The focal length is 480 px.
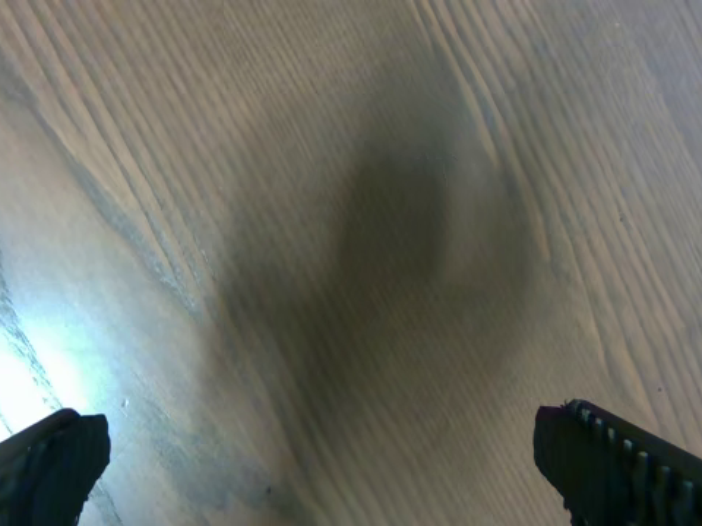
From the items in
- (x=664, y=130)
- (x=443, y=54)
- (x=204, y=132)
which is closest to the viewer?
(x=204, y=132)

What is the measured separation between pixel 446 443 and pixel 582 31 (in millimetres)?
263

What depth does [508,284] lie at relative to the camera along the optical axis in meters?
0.27

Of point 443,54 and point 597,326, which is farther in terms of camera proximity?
point 597,326

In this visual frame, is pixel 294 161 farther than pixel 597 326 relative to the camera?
No

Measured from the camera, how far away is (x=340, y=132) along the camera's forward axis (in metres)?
0.24

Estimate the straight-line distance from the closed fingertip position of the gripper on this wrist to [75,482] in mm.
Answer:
47

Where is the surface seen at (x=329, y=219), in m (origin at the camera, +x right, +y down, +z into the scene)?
(-0.011, -0.022, 0.238)

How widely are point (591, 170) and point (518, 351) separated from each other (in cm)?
12.2

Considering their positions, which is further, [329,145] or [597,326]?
[597,326]

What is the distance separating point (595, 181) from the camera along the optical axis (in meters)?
0.30

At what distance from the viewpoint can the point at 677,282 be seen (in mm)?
317

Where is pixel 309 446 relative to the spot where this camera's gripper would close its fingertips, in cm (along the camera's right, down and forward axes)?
(-1.3, 5.4, 13.2)

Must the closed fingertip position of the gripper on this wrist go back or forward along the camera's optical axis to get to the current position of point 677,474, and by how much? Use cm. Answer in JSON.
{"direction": "back", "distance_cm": 2.5}

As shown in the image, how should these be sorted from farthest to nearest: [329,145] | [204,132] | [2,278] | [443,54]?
1. [443,54]
2. [329,145]
3. [204,132]
4. [2,278]

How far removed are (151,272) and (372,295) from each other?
10.7 centimetres

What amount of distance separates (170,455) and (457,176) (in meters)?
0.20

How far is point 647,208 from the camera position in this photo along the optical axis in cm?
31.2

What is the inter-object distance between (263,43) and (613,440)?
0.730 ft

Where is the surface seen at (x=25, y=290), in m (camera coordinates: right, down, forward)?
(-0.137, 0.011, 0.190)

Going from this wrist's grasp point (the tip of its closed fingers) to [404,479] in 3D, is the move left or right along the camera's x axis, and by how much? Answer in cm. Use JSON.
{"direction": "right", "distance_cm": 3.4}

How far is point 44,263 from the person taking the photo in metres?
0.19

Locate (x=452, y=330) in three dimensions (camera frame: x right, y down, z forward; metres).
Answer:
(0.054, 0.036, 0.258)

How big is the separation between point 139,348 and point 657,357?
303mm

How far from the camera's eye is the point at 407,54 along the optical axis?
0.26 m

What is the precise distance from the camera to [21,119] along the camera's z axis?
19.3cm

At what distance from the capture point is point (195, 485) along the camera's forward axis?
0.21 m
